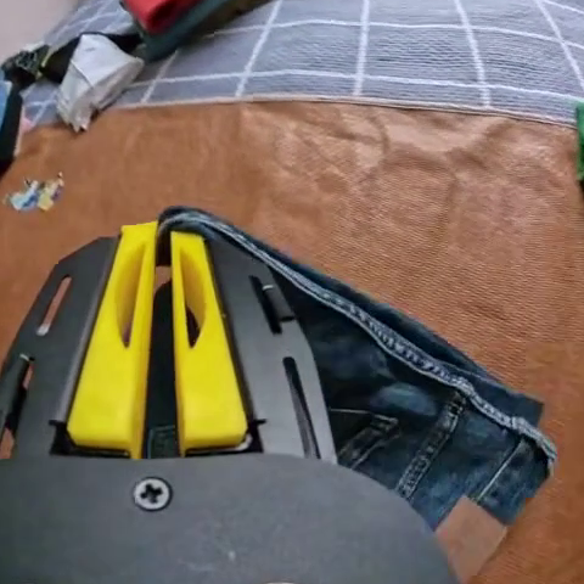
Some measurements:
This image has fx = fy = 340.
Operator: the surface at <333, 151> further than 20 inches from cam
Yes or no?
Robot: yes
Operator: I'd like the distance from the camera to the surface at <436, 174>. Reply in plain English.
Robot: It's about 21.9 inches away.
Operator: At what distance from the camera does the surface at <117, 169> appear? Reply in plain English.
Robot: Maybe 26.9 inches.
Operator: Estimate the camera's range to the surface at <85, 222>. Reply in plain English.
Robot: Roughly 25.3 inches from the viewpoint.
Operator: Find the real distance, not the image one, between the surface at <333, 151> and the surface at <85, 222>. Reply in plain English.
Robot: approx 21.4 inches
Operator: Checking: how far is the surface at <99, 110> from my camera right now? Reply in plain English.
Robot: The camera is 30.7 inches from the surface at <99, 110>.
